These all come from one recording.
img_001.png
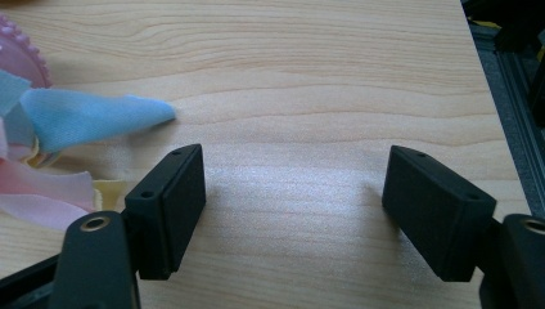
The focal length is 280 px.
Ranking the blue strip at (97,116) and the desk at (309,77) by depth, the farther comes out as the desk.
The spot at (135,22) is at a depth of 0.15 m.
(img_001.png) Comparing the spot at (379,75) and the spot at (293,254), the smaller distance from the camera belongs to the spot at (293,254).
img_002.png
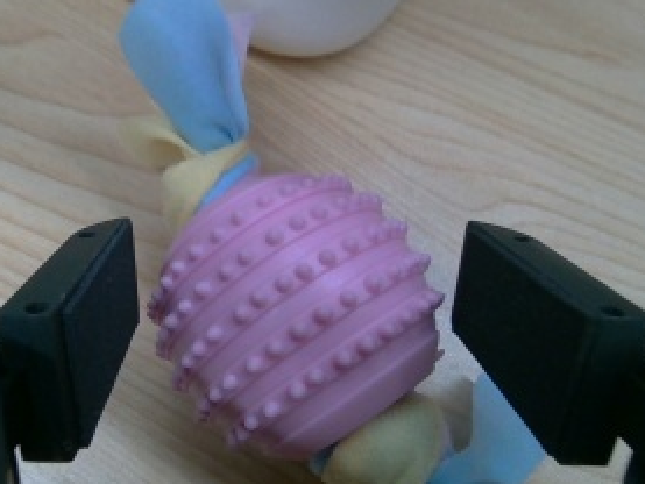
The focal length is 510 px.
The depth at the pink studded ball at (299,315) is 0.07 m.
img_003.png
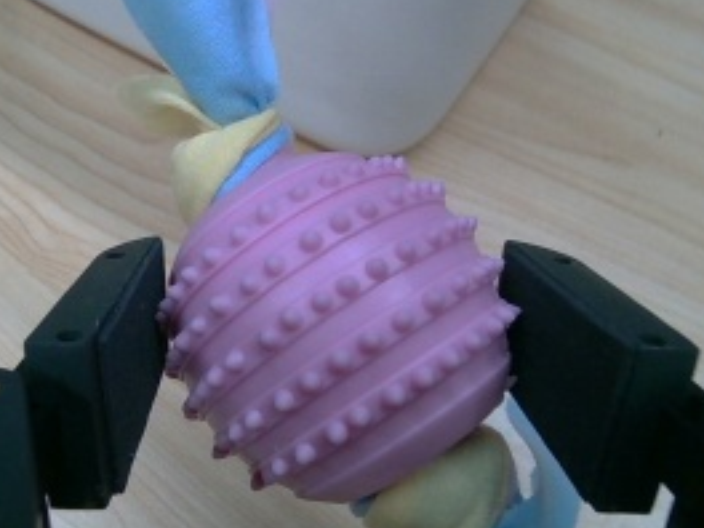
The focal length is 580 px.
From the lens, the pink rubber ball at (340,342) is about 0.08 m away.
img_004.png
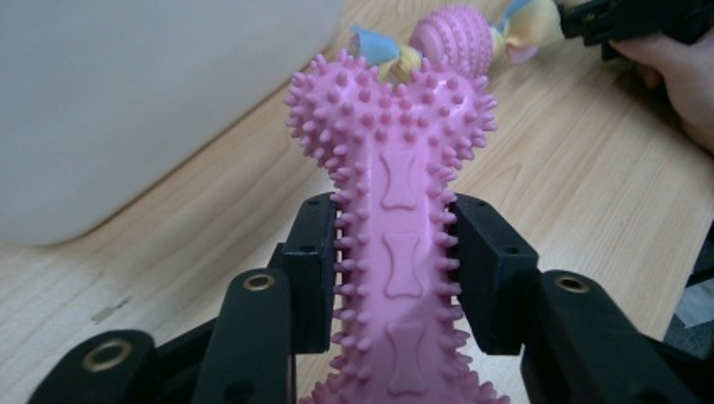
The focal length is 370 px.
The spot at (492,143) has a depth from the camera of 0.26 m.
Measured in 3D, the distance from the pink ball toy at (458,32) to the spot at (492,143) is 0.08 m.
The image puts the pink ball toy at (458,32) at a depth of 0.23 m.
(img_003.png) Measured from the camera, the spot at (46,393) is 0.07 m away.
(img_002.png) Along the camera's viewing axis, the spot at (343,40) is 0.15 m out.
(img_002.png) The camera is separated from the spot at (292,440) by 0.07 m.
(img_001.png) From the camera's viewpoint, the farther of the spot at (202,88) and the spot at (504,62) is the spot at (504,62).
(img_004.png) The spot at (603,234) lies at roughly 0.25 m from the camera.
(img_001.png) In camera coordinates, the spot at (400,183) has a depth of 0.08 m.
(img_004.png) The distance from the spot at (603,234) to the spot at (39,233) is 0.33 m.
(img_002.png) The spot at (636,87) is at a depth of 0.18 m.
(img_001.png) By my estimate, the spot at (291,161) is 0.11 m from the camera.
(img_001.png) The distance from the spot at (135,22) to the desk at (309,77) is 0.10 m.
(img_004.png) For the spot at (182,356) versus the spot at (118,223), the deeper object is the spot at (118,223).
